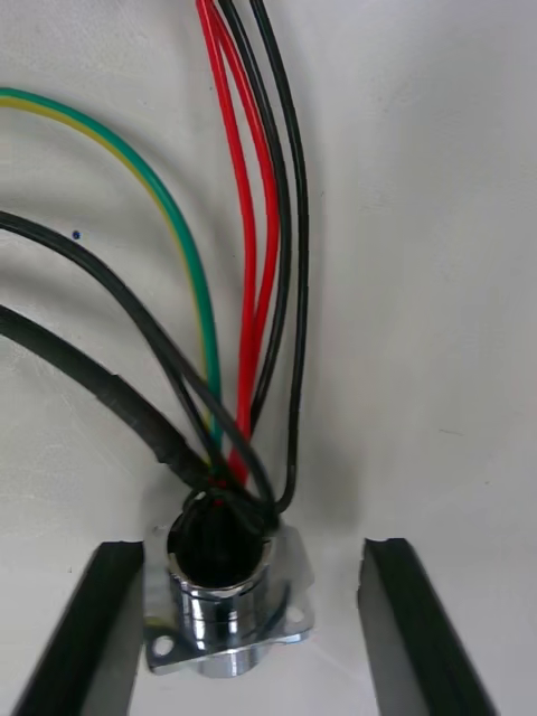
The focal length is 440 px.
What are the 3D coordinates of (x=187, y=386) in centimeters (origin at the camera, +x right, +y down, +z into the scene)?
(-1.7, 0.7, 9.7)

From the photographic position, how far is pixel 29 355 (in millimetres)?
94

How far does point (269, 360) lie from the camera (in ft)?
0.314

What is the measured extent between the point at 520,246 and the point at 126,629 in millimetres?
112

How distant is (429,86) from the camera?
8.8cm

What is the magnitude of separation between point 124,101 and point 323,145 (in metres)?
0.040

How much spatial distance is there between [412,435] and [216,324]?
53 millimetres

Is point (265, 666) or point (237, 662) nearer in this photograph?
point (237, 662)

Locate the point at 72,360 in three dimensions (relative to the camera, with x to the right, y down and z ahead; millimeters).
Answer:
(-40, 1, 91)

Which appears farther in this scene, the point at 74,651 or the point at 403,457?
the point at 403,457

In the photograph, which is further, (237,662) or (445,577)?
(445,577)

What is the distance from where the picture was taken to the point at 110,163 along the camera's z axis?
0.087 m

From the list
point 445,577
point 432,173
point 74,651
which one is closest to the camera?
point 74,651

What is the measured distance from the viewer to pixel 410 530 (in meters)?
0.109

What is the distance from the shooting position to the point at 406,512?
0.354ft

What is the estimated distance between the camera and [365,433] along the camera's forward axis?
4.04 inches

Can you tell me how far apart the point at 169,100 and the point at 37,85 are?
25 mm

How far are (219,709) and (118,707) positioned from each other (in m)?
0.054

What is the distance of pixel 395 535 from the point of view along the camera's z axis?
10.9 cm

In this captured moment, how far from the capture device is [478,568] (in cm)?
11.3

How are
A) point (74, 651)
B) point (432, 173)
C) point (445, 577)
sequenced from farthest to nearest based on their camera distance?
1. point (445, 577)
2. point (432, 173)
3. point (74, 651)

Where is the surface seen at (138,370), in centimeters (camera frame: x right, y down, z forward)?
(-2.8, 0.3, 9.6)

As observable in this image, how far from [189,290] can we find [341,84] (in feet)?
0.168
